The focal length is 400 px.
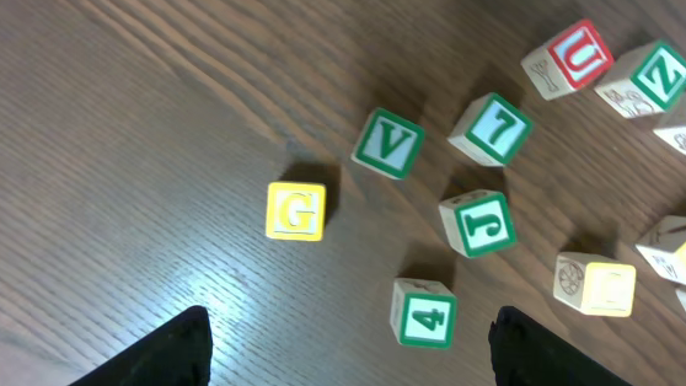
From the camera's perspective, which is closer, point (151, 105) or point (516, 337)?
point (516, 337)

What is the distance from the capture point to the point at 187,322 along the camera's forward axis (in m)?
0.085

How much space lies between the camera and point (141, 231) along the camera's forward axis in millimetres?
242

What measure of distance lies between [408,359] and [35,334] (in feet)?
0.754

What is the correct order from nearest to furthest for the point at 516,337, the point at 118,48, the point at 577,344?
the point at 516,337, the point at 118,48, the point at 577,344

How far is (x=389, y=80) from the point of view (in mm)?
244

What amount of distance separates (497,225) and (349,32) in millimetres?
143

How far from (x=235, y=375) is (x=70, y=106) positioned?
191 mm

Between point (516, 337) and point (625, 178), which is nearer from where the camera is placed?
point (516, 337)

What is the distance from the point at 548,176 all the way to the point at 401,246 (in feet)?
0.343

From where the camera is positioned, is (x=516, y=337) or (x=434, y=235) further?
(x=434, y=235)

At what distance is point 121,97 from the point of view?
0.238 metres

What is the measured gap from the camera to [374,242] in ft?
0.816

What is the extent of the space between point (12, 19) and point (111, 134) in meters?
0.087

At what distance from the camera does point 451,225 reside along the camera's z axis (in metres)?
0.232

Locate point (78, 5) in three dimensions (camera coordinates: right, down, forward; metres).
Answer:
(-0.156, -0.111, 0.234)

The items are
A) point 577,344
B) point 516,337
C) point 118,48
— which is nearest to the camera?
point 516,337

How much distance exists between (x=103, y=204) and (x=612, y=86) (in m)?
0.313

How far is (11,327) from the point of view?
0.795 ft

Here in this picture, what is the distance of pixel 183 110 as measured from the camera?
240 millimetres

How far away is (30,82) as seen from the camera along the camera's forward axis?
0.771 ft

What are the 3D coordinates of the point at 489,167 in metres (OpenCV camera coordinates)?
(0.093, -0.016, 0.250)

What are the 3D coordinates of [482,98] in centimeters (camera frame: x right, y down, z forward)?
(8.0, -5.4, 22.6)
